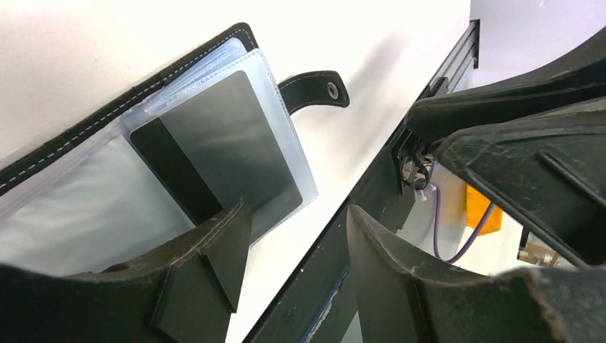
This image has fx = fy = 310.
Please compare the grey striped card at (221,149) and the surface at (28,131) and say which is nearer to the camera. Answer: the surface at (28,131)
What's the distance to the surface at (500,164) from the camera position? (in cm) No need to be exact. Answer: 11 cm
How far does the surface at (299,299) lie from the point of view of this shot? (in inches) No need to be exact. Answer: 10 in
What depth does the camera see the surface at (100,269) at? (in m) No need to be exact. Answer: 0.12 m
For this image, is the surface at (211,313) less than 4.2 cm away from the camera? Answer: nope
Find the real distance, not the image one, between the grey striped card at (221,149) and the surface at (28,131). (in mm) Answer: 68 mm
